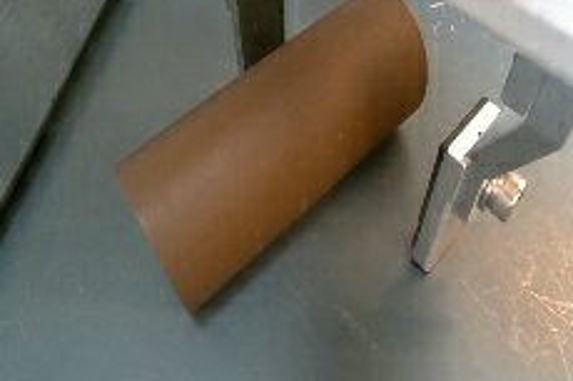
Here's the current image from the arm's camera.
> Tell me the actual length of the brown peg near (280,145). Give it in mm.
Around 99 mm, longest side.
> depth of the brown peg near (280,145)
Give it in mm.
Its depth is about 113 mm.
